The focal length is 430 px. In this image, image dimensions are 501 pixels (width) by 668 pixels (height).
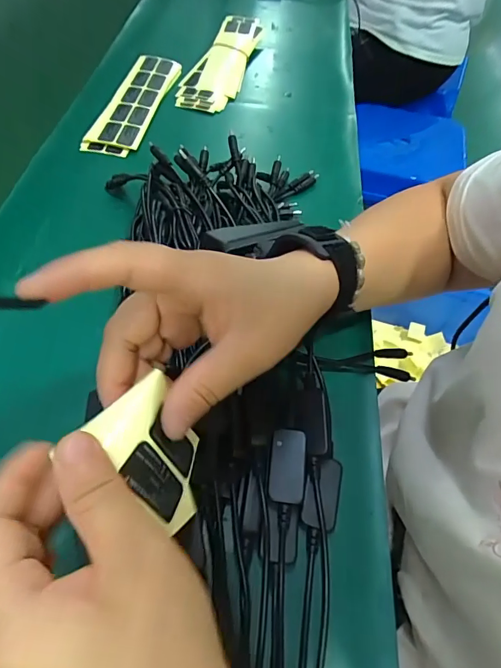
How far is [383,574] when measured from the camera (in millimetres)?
369

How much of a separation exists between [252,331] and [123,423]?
6.6 cm

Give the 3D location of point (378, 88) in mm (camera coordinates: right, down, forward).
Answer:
(361, -694, 1171)

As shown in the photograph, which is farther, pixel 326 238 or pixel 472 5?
pixel 472 5

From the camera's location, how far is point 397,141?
105.3cm

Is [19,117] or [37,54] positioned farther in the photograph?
[19,117]

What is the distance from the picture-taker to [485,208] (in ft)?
0.907

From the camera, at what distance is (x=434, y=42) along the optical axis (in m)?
1.009

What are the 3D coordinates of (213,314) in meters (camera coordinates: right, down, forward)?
(-0.016, -0.009, 0.184)

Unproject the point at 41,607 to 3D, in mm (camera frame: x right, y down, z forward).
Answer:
(-61, 79, 128)

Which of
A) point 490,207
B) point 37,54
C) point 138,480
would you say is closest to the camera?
point 138,480

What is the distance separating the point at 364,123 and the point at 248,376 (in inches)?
39.72

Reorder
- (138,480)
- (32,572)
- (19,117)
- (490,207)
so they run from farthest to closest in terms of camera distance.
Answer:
(19,117) > (490,207) > (138,480) > (32,572)

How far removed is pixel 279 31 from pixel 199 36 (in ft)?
0.852

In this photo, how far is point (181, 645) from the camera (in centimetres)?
13.4

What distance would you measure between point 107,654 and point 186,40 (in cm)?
100.5

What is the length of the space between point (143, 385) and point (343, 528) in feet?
0.885

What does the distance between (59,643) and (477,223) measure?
30.3 centimetres

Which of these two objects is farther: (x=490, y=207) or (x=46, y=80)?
(x=46, y=80)

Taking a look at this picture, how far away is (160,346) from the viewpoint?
8.28 inches

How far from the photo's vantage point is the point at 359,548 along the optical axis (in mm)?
375

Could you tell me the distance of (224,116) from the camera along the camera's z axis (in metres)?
0.505

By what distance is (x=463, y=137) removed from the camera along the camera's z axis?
1105mm
